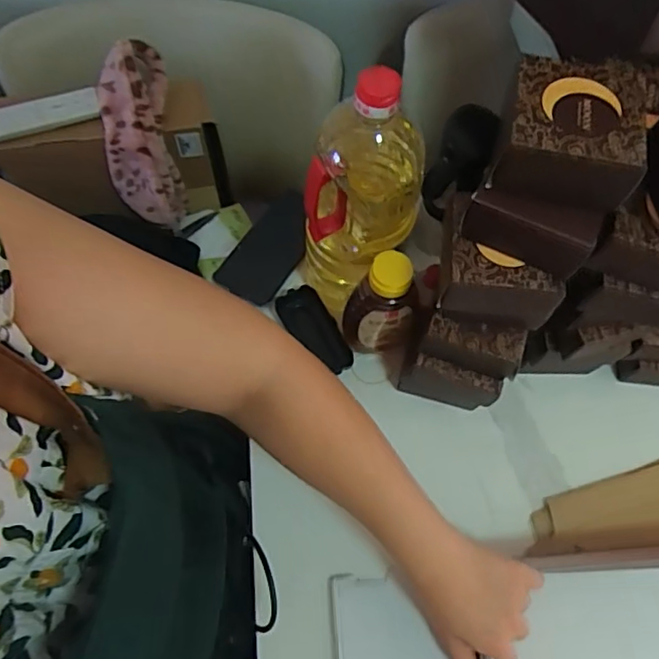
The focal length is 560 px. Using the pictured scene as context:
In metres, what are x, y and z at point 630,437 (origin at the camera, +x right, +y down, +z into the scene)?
(0.327, 0.118, 0.608)

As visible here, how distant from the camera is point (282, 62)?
0.75m

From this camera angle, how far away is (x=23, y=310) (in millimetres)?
263

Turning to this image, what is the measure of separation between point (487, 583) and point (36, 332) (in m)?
0.38

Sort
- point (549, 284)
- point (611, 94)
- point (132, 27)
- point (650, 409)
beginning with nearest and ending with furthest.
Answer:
point (611, 94) → point (549, 284) → point (650, 409) → point (132, 27)

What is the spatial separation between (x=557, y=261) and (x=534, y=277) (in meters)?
0.02

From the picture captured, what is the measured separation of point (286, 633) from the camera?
524mm

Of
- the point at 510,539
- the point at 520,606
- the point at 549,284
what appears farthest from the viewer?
the point at 510,539

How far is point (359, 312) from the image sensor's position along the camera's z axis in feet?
1.83

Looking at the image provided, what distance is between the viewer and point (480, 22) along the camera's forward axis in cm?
76.6

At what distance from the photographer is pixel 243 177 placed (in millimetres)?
864

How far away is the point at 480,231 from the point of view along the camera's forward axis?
426 millimetres

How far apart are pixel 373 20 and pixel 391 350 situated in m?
0.48

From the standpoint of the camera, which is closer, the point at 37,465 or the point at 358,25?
the point at 37,465

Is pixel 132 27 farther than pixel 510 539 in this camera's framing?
Yes

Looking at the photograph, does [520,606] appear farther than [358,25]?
No

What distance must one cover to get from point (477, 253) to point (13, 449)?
336mm

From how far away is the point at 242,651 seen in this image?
1.800 ft

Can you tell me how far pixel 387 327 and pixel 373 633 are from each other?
294mm

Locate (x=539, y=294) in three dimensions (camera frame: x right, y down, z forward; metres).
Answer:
(0.160, -0.027, 0.425)

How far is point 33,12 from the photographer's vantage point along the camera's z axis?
70.5 cm

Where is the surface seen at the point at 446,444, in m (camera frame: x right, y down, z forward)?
(0.127, 0.125, 0.605)

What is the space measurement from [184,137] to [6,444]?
1.767ft
